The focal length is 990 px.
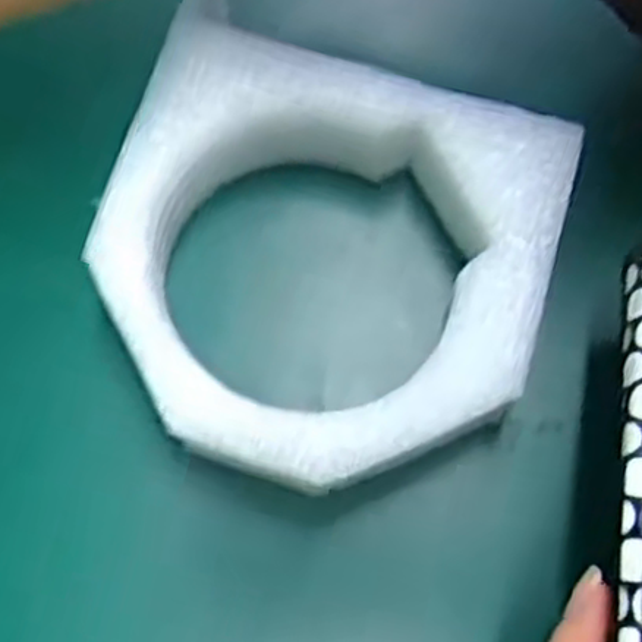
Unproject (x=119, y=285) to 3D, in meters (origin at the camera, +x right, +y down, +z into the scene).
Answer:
(-0.054, -0.010, 0.265)

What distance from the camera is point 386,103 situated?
28.2cm

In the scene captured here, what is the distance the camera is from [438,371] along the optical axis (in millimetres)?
262

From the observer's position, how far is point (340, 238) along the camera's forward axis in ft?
1.043

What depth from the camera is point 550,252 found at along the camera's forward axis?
26.9 centimetres

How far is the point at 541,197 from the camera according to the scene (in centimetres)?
27.3

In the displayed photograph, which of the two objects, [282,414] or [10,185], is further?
[10,185]

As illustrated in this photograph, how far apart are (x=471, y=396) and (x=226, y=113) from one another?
10.4 cm

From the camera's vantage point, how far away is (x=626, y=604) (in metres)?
0.207

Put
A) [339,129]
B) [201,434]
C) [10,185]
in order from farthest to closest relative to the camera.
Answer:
[10,185] → [339,129] → [201,434]

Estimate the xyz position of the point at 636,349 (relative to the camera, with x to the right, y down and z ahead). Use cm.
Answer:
(7.6, 0.7, 24.1)

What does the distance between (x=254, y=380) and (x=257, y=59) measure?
0.329 feet

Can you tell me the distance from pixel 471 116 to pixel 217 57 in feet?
0.241

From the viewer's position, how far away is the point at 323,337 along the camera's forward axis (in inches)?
12.56

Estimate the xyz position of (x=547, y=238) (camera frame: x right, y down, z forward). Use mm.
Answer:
(62, -23, 271)

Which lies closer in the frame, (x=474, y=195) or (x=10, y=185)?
(x=474, y=195)

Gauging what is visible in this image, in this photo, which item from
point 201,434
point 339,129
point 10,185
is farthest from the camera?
point 10,185

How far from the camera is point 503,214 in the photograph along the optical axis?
0.273 m

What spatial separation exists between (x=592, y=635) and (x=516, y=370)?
0.070 metres

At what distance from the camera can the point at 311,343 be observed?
0.319m

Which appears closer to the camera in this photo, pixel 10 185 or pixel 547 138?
pixel 547 138

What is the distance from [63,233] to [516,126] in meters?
0.165

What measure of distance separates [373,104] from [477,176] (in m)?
0.036
